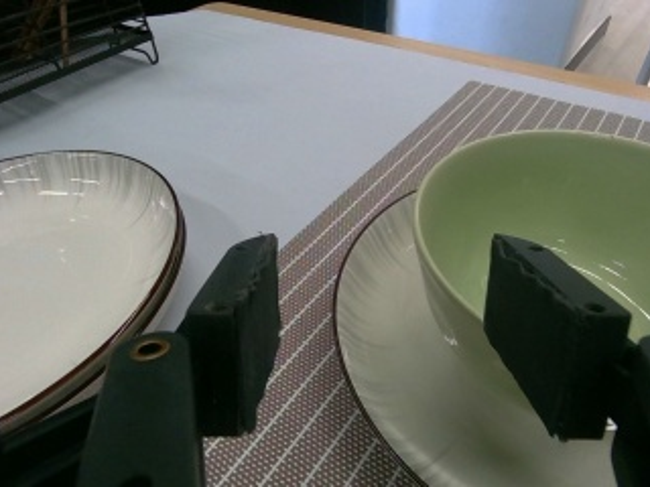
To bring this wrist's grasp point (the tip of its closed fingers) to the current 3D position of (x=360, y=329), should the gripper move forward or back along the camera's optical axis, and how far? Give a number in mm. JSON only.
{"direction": "forward", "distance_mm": 68}

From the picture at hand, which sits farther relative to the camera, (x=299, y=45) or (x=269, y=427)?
(x=299, y=45)

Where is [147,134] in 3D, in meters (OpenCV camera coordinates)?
(-0.141, -0.086, 0.355)

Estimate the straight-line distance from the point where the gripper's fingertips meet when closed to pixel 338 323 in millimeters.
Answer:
65

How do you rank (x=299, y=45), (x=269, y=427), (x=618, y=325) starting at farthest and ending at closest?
(x=299, y=45) > (x=269, y=427) > (x=618, y=325)

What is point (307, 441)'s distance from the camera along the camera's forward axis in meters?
0.171

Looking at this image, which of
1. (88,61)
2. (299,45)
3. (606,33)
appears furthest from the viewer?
(606,33)

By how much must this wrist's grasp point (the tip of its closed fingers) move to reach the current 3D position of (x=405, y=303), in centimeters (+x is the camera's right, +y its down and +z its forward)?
(2.3, 2.1, 9.0)

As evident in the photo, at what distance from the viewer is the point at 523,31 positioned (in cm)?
158.4

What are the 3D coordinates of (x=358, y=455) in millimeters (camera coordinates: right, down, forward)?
(13, 80, 166)

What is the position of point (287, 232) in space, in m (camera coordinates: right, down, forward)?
(-0.022, -0.007, 0.260)

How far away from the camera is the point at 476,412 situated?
0.538 ft

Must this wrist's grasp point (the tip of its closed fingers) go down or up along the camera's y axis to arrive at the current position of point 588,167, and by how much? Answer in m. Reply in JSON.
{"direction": "up", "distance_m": 0.039}

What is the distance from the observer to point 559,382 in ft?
0.222

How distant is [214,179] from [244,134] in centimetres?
5.9

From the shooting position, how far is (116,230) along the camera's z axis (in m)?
0.249

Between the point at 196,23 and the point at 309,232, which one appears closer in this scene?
the point at 309,232

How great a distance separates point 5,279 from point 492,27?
1.831 metres

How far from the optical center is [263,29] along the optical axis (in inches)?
20.39

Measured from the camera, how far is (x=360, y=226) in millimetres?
259

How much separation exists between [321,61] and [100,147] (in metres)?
0.221

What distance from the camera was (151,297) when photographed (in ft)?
0.586

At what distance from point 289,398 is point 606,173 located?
164 millimetres

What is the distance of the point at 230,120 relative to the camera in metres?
0.363

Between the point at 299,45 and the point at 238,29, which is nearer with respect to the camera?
the point at 299,45

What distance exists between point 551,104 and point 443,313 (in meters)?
0.284

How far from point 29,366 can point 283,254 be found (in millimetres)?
126
